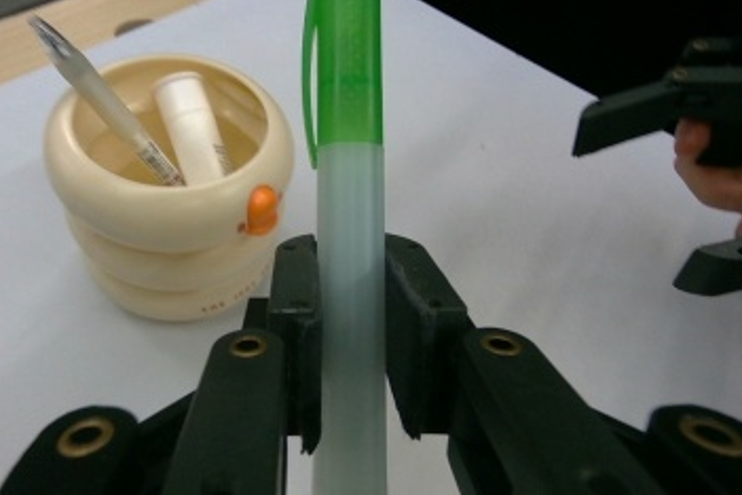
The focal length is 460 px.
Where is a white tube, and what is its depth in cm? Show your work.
Position in the image: (189, 125)
Edges: (170, 135), (214, 119)
Apparent size = sqrt((214 - 170)^2 + (135 - 119)^2) = 47 px
True size: about 2.1 cm
Depth = focal length * true size / apparent size = 460 * 2.1 / 47 = 20.6 cm
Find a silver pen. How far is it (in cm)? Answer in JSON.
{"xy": [106, 102], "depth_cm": 18.5}
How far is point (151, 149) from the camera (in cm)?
20.2
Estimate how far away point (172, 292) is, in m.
0.213
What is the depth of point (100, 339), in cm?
23.0
